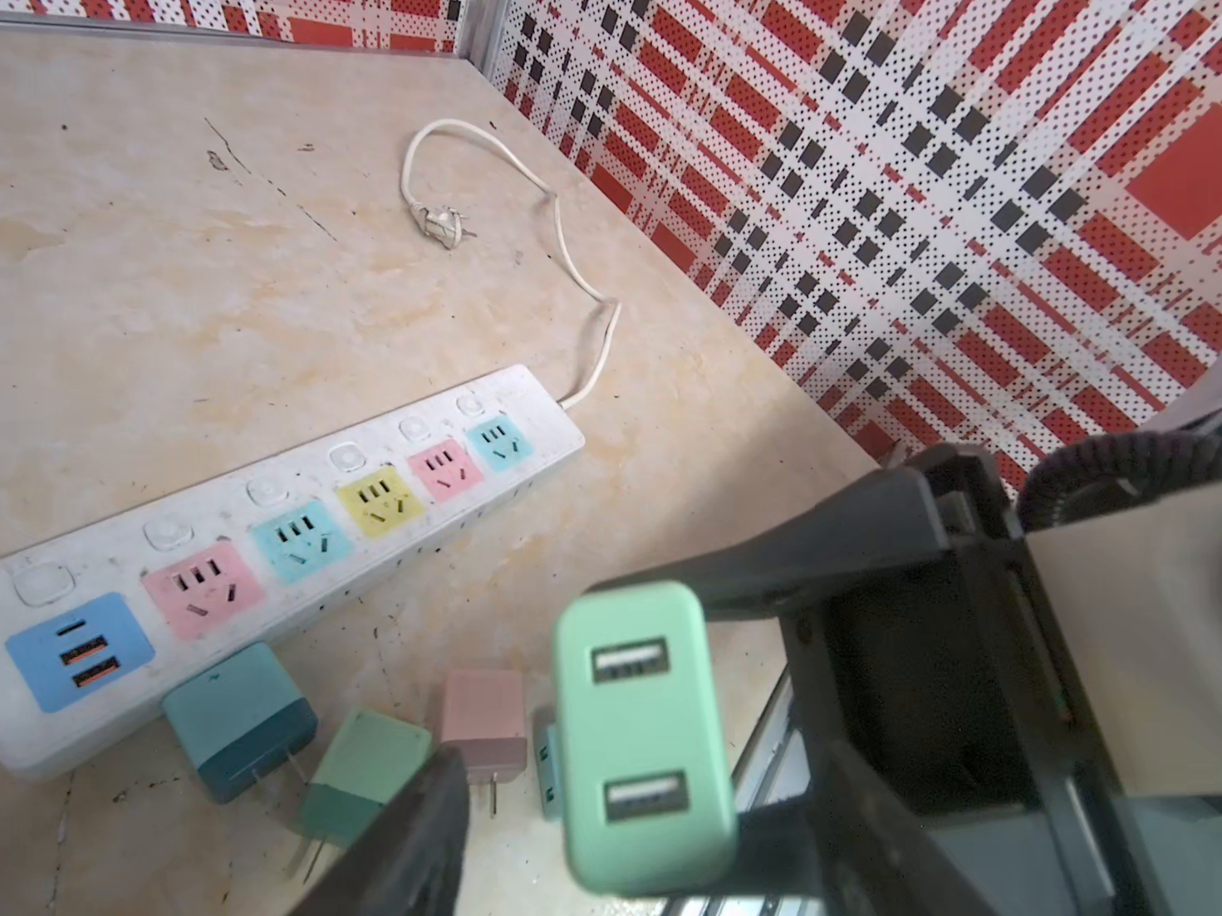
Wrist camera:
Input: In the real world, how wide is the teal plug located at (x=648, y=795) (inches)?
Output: 1 inch.
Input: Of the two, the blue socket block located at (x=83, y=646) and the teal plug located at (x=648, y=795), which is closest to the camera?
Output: The teal plug.
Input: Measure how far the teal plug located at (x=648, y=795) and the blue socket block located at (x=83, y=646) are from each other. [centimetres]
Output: 26 centimetres.
